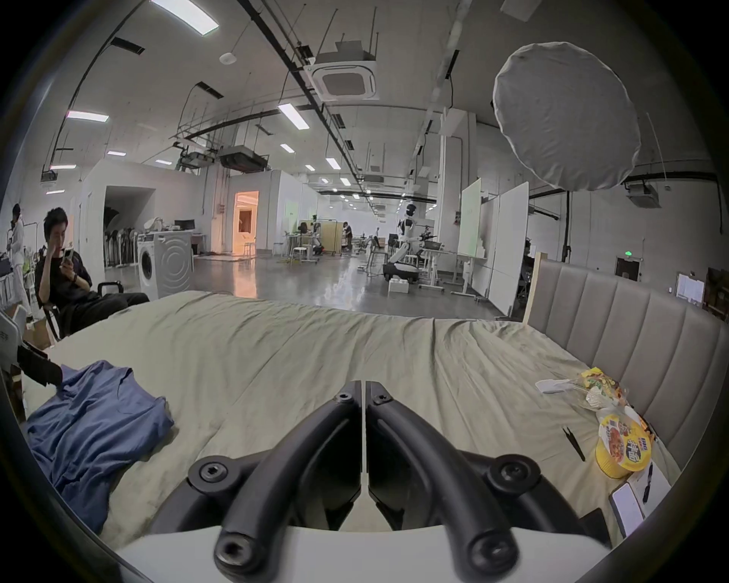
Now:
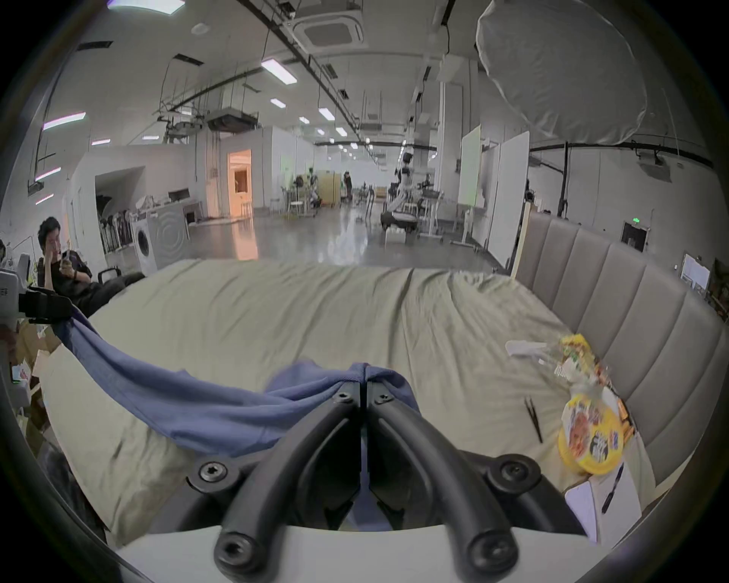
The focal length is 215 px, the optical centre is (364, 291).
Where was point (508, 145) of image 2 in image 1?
[507, 196]
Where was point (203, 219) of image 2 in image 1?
[205, 253]
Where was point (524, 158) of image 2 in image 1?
[524, 209]
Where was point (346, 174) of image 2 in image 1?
[345, 224]
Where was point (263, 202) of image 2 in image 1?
[266, 245]
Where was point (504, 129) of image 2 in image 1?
[499, 180]
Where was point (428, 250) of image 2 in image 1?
[430, 300]
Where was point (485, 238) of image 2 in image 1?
[486, 288]
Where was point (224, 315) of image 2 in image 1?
[248, 356]
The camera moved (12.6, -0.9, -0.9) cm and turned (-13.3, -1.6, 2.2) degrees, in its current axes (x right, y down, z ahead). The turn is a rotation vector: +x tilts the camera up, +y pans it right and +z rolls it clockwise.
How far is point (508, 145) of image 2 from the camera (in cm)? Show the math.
In image 1: (507, 196)
Lens distortion: too large to triangulate
Estimated depth ≈ 205.5 cm
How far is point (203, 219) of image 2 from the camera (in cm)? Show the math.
In image 1: (205, 253)
Lens distortion: too large to triangulate
Estimated depth ≈ 571.6 cm
